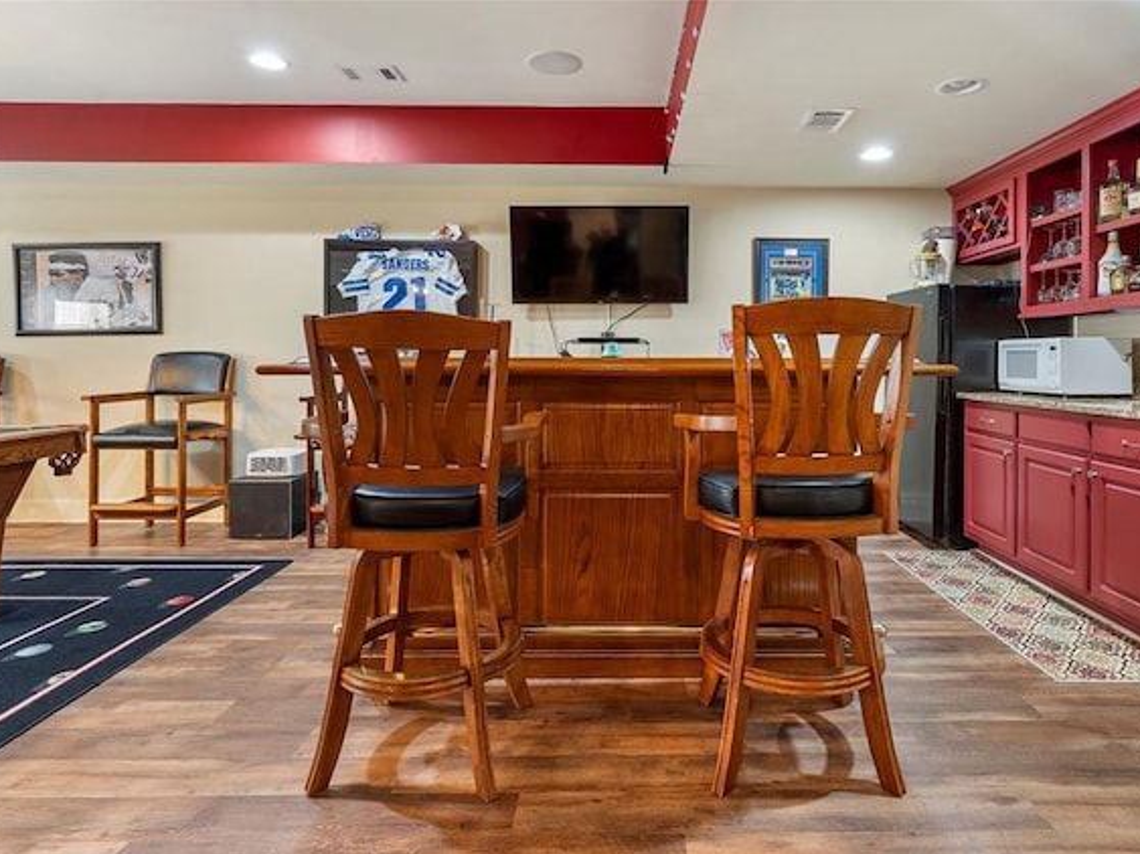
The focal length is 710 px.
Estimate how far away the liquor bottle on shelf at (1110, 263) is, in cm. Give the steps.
Edges: (1118, 231), (1097, 293)
True size: about 29.1 cm
Size in pixels = sqrt((1118 - 1097)^2 + (293 - 231)^2) = 65 px
Depth = focal length * true size / size in pixels = 710 * 29.1 / 65 = 317.9 cm
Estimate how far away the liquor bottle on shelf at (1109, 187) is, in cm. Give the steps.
Edges: (1112, 158), (1110, 221)
True size: about 28.5 cm
Size in pixels = sqrt((1112 - 1110)^2 + (221 - 158)^2) = 63 px
Depth = focal length * true size / size in pixels = 710 * 28.5 / 63 = 321.2 cm
